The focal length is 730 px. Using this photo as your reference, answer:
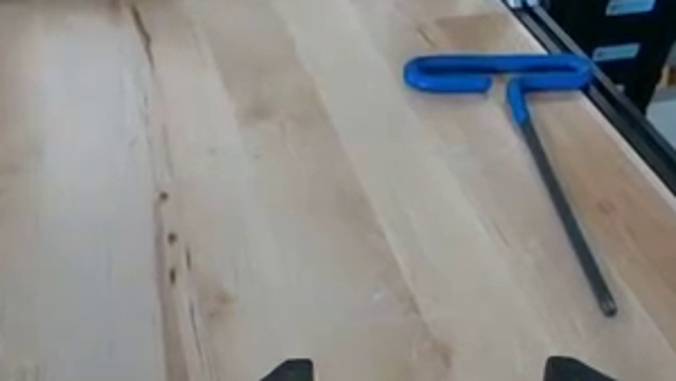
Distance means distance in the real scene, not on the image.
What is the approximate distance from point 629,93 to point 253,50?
402 mm

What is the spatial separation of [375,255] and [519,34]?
0.681 ft

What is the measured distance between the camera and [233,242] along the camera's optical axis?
1.001 feet

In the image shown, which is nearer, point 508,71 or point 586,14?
point 508,71

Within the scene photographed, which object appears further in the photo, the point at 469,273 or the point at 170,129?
the point at 170,129

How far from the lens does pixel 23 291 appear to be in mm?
282

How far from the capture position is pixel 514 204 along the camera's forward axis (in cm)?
32.9

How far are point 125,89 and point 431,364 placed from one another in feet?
0.730

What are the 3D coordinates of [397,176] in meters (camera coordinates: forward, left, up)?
(0.340, -0.028, 0.006)

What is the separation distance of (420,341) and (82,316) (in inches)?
4.99

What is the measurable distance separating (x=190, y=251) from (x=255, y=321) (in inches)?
1.84

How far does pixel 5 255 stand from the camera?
0.973ft

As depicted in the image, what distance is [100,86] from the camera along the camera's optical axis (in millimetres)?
388

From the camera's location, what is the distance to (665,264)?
302mm

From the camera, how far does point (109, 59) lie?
1.336ft

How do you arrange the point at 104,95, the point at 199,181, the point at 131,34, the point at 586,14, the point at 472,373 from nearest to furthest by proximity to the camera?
the point at 472,373
the point at 199,181
the point at 104,95
the point at 131,34
the point at 586,14

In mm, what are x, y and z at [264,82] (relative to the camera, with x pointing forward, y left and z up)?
(395, 38, 56)

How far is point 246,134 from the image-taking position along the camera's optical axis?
1.183 ft

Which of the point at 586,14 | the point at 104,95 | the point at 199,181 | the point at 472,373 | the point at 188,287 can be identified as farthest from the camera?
the point at 586,14

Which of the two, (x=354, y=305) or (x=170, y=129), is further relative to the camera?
(x=170, y=129)

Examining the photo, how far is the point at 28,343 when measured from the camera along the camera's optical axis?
264mm

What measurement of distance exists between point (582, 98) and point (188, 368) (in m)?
0.256

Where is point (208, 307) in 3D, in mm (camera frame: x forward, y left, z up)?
(278, 49, -45)
